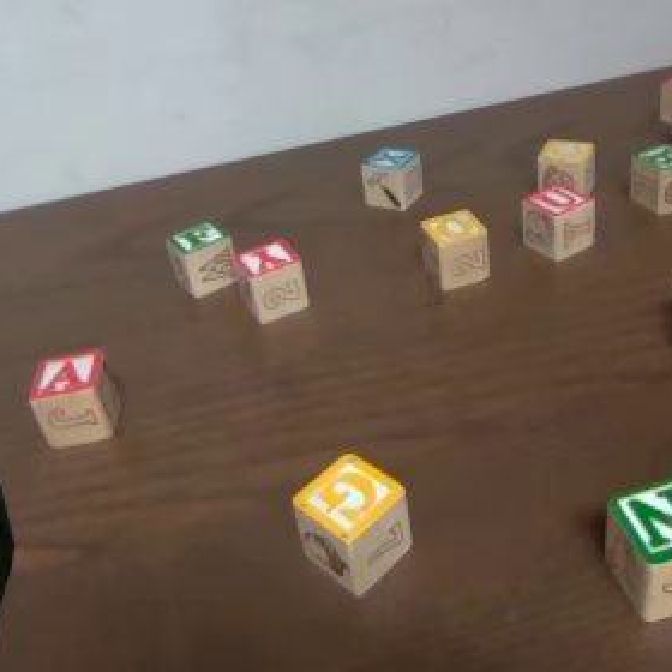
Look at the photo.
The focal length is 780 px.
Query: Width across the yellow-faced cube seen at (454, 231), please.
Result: 3.4 cm
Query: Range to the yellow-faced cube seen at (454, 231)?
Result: 42.5 cm
